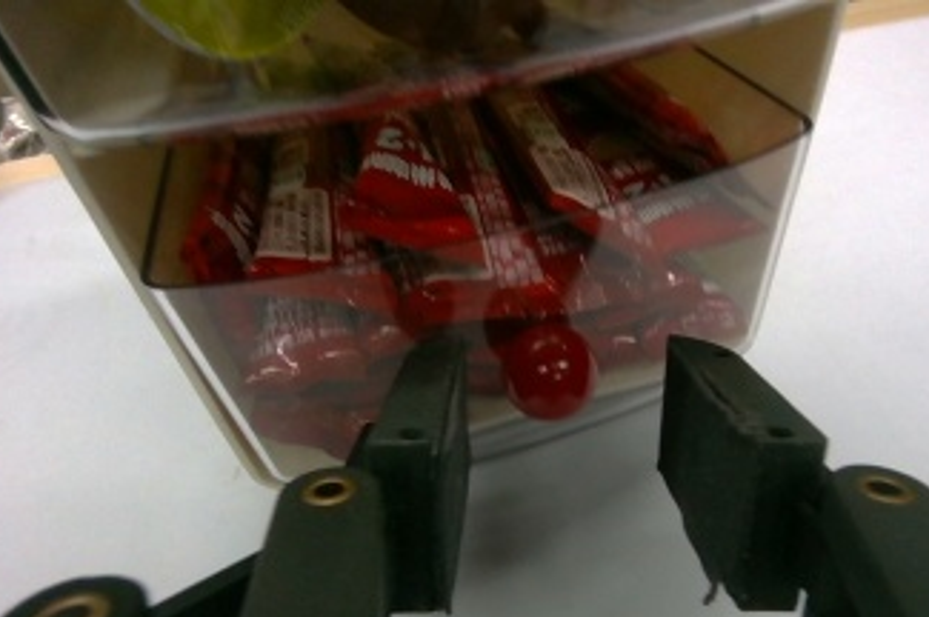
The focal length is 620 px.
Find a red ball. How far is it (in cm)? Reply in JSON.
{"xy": [550, 355], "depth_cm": 10.9}
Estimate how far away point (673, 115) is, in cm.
12.8
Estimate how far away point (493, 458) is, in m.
0.166
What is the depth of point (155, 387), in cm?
19.5
